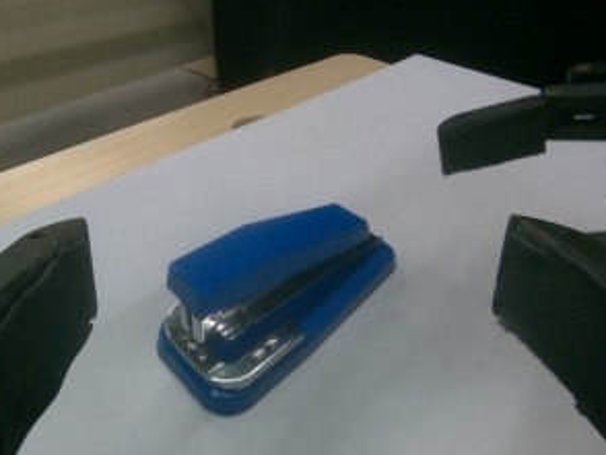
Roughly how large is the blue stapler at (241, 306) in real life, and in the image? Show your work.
Actual size ≈ 11.3 cm
Opposite edges: (176, 372), (341, 207)
Size in the image = √((341 − 176)² + (372 − 207)²) = 233 px
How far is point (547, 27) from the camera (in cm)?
68.7
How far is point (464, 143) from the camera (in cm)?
17.4
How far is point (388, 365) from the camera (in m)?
0.20
